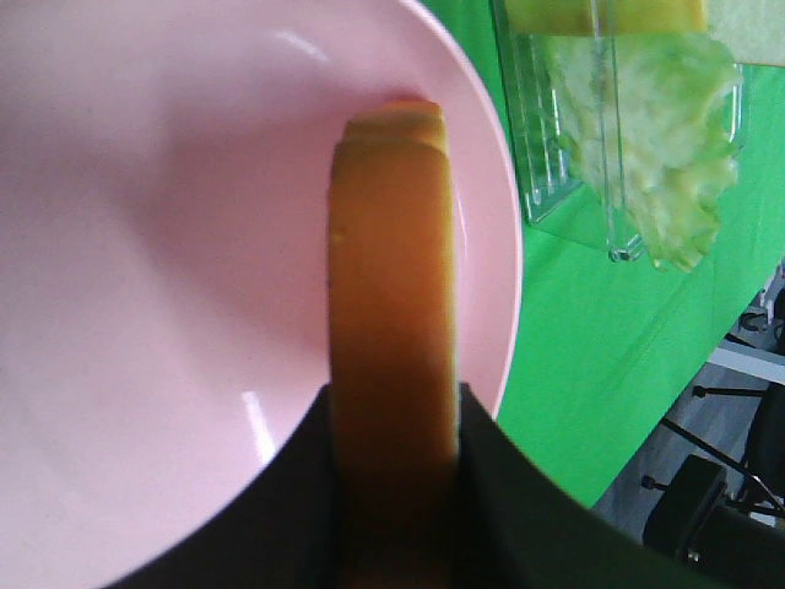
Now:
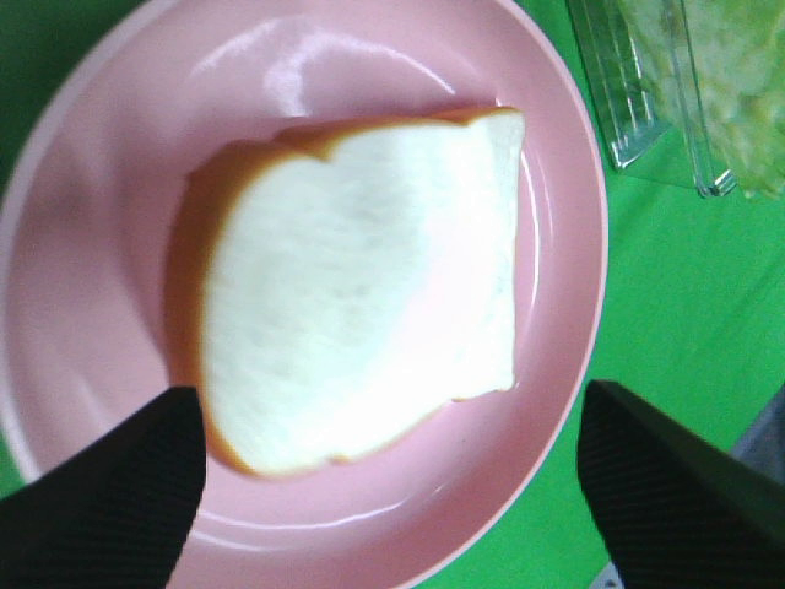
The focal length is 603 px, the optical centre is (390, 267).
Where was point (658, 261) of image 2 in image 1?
[555, 317]
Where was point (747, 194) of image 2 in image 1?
[657, 263]
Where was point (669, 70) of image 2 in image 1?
[594, 132]
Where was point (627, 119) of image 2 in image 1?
[543, 173]
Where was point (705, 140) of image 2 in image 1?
[623, 206]
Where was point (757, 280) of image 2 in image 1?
[636, 340]
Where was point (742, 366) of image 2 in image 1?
[617, 422]
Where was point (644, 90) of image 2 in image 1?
[561, 146]
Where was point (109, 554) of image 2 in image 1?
on the gripper
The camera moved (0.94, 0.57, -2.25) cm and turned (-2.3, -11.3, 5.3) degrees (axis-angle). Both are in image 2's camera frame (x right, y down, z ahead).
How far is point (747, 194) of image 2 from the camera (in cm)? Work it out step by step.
Same point in image 1: (657, 263)
Lens distortion: small
Without the rotation = (657, 263) rotated by (2.3, 11.3, -5.3) degrees = (813, 203)
Disparity in x = 813 - 747 = 66 px
Pixels from centre = 813 - 390 = 423 px
Depth = (focal length * move right - pixels from centre * move ahead) / disparity = (603 * 0.94 - 423 * (-2.25)) / 66 = (566.82 - (-951.75)) / 66 = 1518.57 / 66 = 23.0 cm
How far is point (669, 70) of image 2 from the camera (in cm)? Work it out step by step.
Same point in image 1: (594, 132)
Lens distortion: small
Without the rotation = (594, 132) rotated by (2.3, 11.3, -5.3) degrees = (724, 66)
Disparity in x = 724 - 669 = 55 px
Pixels from centre = 724 - 390 = 334 px
Depth = (focal length * move right - pixels from centre * move ahead) / disparity = (603 * 0.94 - 334 * (-2.25)) / 55 = (566.82 - (-751.5)) / 55 = 1318.32 / 55 = 24.0 cm
